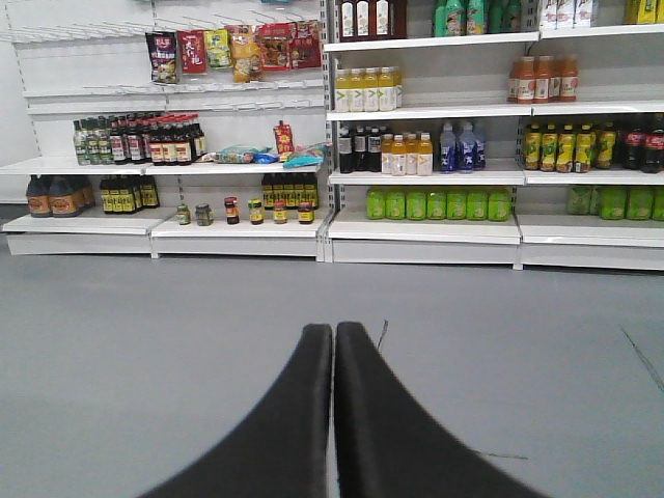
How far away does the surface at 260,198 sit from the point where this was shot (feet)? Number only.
9.2

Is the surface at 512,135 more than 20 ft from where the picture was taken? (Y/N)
N.

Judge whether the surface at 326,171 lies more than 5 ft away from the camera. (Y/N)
Y.

